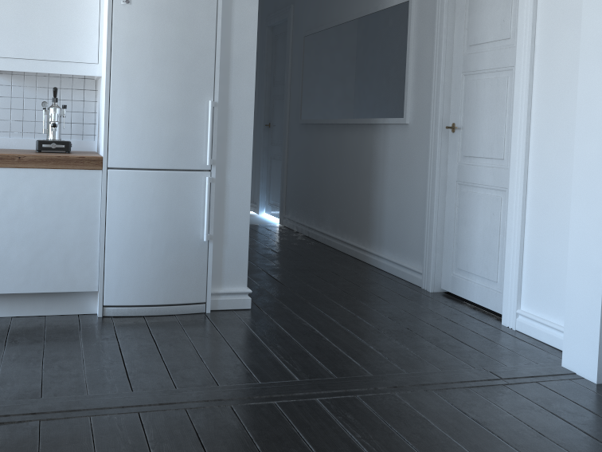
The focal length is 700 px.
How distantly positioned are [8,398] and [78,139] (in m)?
2.06

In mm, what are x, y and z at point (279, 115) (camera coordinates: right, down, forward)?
(-261, -1313, 8299)

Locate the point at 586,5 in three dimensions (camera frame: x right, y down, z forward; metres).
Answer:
(1.31, -1.01, 3.19)

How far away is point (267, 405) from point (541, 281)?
6.00 feet

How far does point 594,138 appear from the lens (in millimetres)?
3183

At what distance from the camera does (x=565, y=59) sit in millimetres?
3622

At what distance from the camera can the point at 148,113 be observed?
3757mm

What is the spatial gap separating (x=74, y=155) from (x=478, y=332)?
240 centimetres

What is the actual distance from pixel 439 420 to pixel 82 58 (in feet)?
8.92

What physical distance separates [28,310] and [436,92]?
2.93 meters

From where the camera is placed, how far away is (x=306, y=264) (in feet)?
18.7

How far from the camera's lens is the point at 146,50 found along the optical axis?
371cm

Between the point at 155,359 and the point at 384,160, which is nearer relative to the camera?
the point at 155,359

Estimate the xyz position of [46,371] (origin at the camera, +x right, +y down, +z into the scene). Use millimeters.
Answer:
(-1078, 611, 2992)

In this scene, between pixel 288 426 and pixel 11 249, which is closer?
pixel 288 426

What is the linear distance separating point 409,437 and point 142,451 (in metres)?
0.92

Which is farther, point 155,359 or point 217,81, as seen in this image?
point 217,81

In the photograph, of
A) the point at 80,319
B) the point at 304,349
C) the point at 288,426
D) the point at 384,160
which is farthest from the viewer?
the point at 384,160

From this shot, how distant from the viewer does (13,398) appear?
106 inches

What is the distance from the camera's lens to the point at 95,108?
171 inches

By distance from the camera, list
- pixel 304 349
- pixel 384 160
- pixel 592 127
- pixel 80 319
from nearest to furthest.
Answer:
1. pixel 592 127
2. pixel 304 349
3. pixel 80 319
4. pixel 384 160

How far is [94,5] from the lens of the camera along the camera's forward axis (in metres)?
3.90

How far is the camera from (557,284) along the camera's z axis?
374 cm
